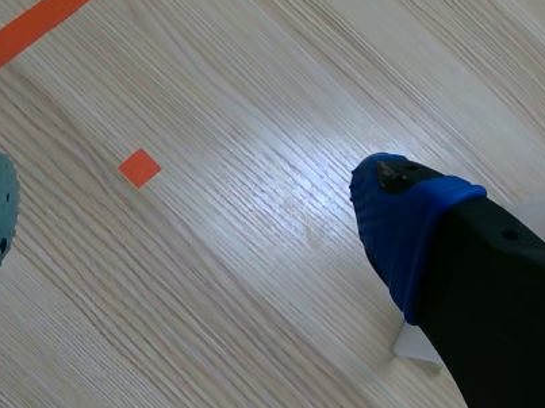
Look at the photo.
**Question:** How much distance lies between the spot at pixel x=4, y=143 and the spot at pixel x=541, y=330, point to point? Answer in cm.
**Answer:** 30.9 cm

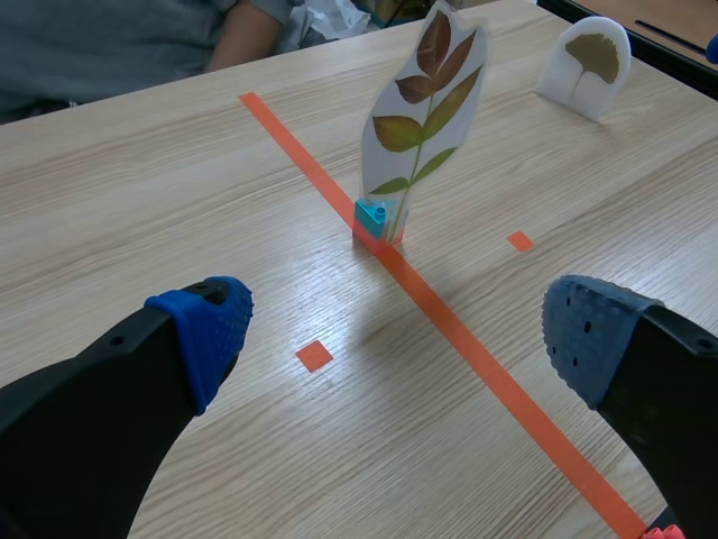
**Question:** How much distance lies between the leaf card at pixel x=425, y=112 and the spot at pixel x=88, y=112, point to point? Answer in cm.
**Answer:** 39.8 cm

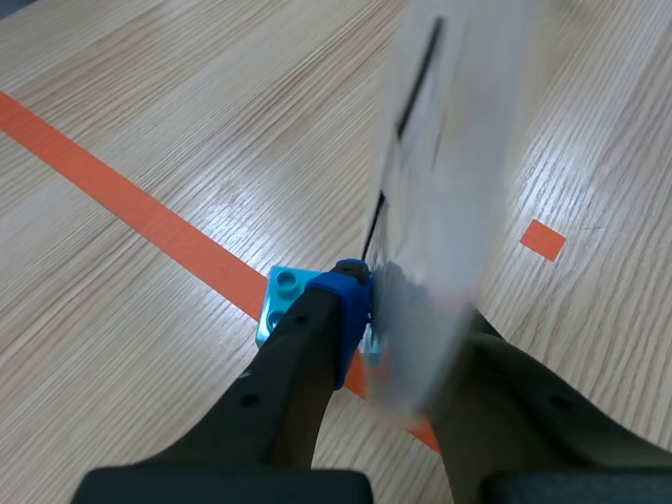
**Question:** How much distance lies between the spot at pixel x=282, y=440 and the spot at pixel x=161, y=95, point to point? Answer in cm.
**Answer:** 26.9 cm

